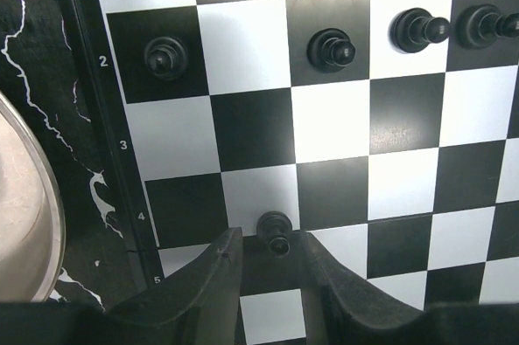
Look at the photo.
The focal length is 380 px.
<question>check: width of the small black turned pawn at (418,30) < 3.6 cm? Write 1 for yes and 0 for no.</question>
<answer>1</answer>
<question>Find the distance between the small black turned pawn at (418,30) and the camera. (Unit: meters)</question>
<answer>0.136 m.</answer>
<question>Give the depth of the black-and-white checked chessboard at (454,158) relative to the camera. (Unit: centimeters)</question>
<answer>16.8 cm.</answer>
